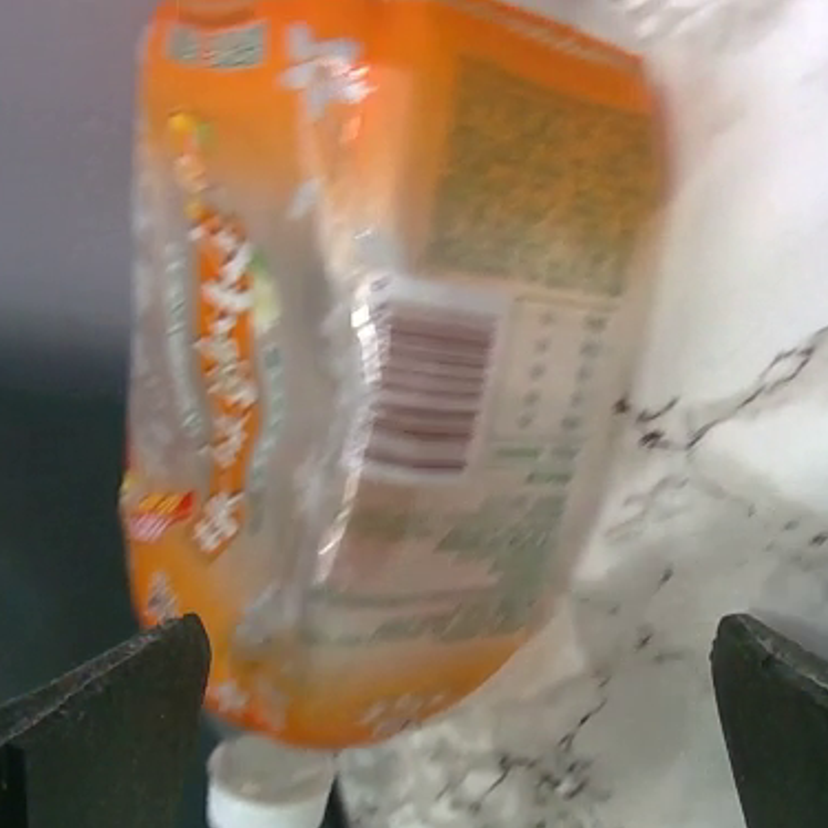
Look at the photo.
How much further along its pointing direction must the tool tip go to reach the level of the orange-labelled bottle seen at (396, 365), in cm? 2.6
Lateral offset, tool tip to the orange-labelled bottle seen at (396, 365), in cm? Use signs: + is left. 0.9
